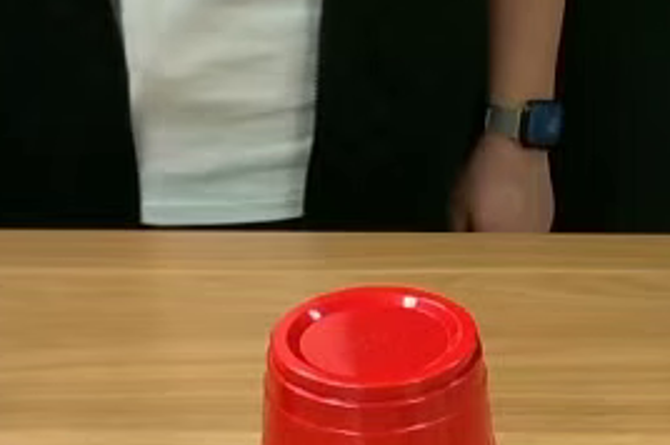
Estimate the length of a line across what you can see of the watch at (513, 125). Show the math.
Physical size ≈ 5.7 cm
Endpoints: (486, 125), (563, 125)
Size in pixels = 563 − 486 = 77 px
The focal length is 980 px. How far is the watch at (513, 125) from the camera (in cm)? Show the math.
Depth = focal length × physical size / size in pixels = 980 × 5.7 / 77 = 72.5 cm
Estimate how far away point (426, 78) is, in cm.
68.0
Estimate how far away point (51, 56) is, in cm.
66.6
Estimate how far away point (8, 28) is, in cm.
66.0
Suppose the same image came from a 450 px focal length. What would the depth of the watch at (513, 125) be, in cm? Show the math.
Depth = focal length × physical size / size in pixels = 450 × 5.7 / 77 = 33.3 cm
